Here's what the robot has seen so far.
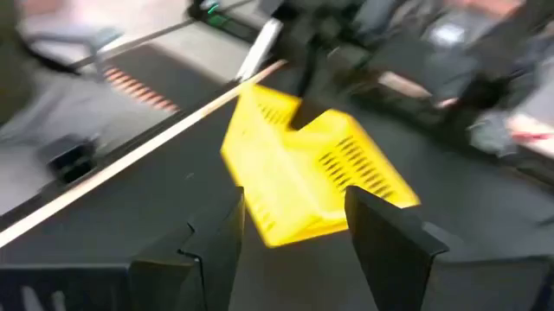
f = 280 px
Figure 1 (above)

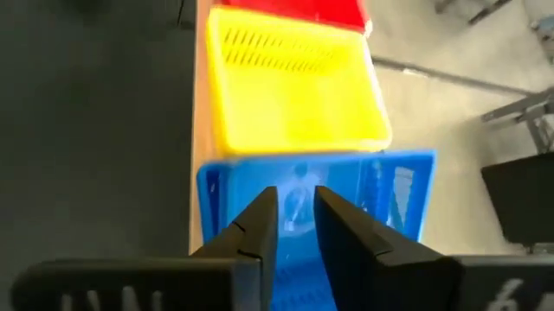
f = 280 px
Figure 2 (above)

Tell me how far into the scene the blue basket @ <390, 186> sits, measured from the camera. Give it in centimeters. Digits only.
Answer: 24
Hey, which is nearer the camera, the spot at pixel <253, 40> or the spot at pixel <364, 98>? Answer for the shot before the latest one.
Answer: spot at pixel <364, 98>
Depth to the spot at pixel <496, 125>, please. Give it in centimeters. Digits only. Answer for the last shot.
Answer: 254
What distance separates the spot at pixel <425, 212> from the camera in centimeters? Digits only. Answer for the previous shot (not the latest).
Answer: 38
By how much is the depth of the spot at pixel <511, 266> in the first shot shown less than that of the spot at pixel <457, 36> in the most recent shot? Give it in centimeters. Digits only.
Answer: 251
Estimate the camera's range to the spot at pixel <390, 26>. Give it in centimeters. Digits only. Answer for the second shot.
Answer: 211
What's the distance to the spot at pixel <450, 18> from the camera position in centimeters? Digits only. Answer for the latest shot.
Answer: 259
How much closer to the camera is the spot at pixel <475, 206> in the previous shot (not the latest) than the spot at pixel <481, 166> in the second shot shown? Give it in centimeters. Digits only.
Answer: 186
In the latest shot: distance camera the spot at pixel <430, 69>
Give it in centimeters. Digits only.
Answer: 220
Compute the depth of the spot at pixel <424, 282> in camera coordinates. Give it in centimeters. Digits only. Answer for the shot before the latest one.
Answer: 6
